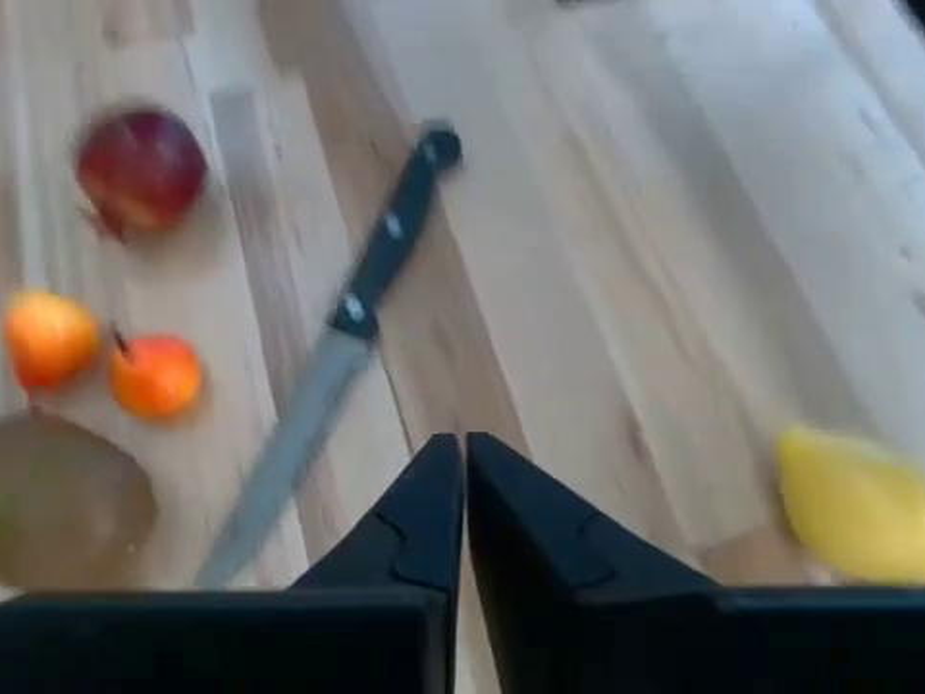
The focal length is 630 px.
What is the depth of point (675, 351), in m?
0.251
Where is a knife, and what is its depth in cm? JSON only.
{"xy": [349, 336], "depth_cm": 24.2}
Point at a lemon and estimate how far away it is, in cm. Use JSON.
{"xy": [872, 513], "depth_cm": 19.5}
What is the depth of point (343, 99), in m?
0.293
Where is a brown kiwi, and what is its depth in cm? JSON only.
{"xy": [45, 511], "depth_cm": 17.9}
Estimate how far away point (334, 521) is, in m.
0.223
